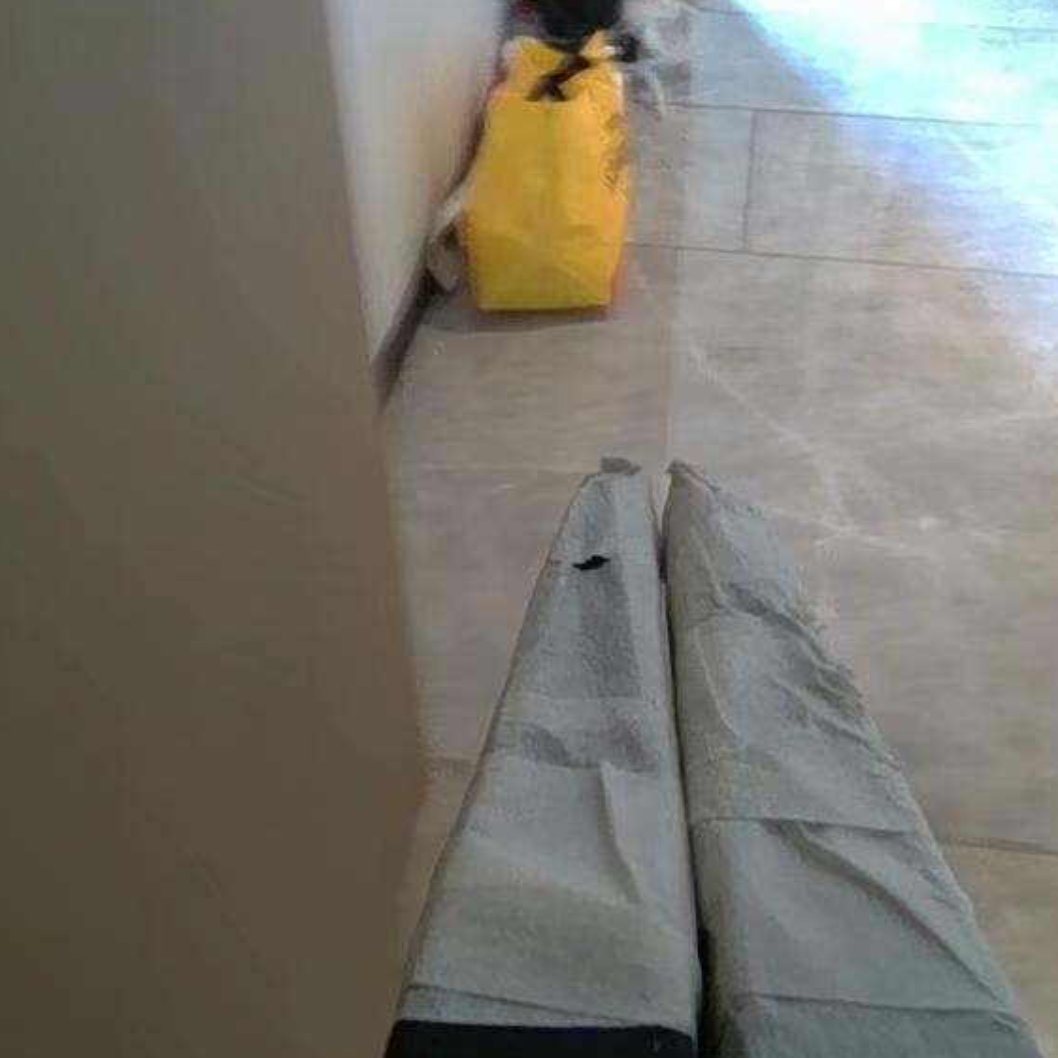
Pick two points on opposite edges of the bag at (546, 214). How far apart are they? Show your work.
True size ≈ 29.5 cm
Edges: (546, 46), (546, 308)
Size in the image = 308 − 46 = 262 px
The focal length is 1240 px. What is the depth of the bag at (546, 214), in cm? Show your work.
Distance = focal length × true size / size in the image = 1240 × 29.5 / 262 = 139.6 cm
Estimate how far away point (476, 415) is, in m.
1.289
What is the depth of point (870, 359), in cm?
135.9
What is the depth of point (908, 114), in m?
1.799
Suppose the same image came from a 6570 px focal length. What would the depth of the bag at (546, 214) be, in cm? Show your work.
Distance = focal length × true size / size in the image = 6570 × 29.5 / 262 = 739.8 cm
